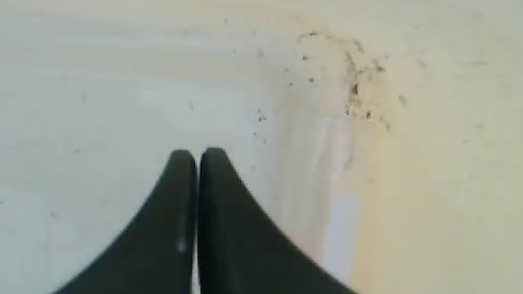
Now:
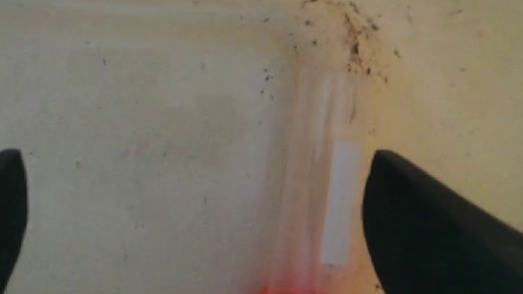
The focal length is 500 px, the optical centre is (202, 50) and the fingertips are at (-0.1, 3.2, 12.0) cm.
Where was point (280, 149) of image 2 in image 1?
[273, 197]
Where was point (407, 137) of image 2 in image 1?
[409, 191]
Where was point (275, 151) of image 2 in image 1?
[267, 200]
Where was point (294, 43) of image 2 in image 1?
[290, 80]
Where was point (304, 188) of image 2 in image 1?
[298, 243]
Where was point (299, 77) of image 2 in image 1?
[294, 119]
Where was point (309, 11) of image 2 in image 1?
[307, 46]
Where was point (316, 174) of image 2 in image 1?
[311, 227]
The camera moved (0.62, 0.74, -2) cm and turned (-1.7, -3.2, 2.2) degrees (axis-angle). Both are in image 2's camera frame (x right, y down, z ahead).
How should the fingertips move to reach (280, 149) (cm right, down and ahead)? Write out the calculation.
Match in image 1: (273, 197)
Lens distortion: small
Without the rotation = (273, 197) rotated by (1.7, 3.2, -2.2) degrees = (306, 179)
Shift in y = 179 - 149 = 30 px
Pixels from centre = 179 - 50 = 129 px
Depth = (focal length · move down - pixels from centre · move ahead) / shift = (500 · 0.74 - 129 · (-2)) / 30 = (370 - (-258)) / 30 = 628 / 30 = 20.9 cm
Right of the camera = (x - centre x) · depth / focal length = (280 - 202) · 20.9 / 500 = 3.3 cm
Down from the camera = (y - centre y) · depth / focal length = (149 - 50) · 20.9 / 500 = 4.1 cm
Offset = (right, down, depth) - fingertips = (3.3, 4.1, 20.9) - (-0.1, 3.2, 12.0) = (3.4, 0.9, 8.9) cm
Would closing now pinch that exact spot? no
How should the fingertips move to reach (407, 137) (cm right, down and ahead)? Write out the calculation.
Match in image 1: (409, 191)
Lens distortion: small
Without the rotation = (409, 191) rotated by (1.7, 3.2, -2.2) degrees = (446, 170)
Shift in x = 446 - 407 = 39 px
Pixels from centre = 446 - 202 = 244 px
Depth = (focal length · move right - pixels from centre · move ahead) / shift = (500 · 0.62 - 244 · (-2)) / 39 = (310 - (-488)) / 39 = 798 / 39 = 20.5 cm
Right of the camera = (x - centre x) · depth / focal length = (407 - 202) · 20.5 / 500 = 8.4 cm
Down from the camera = (y - centre y) · depth / focal length = (137 - 50) · 20.5 / 500 = 3.6 cm
Offset = (right, down, depth) - fingertips = (8.4, 3.6, 20.5) - (-0.1, 3.2, 12.0) = (8.5, 0.4, 8.5) cm
Would closing now pinch that exact spot? no
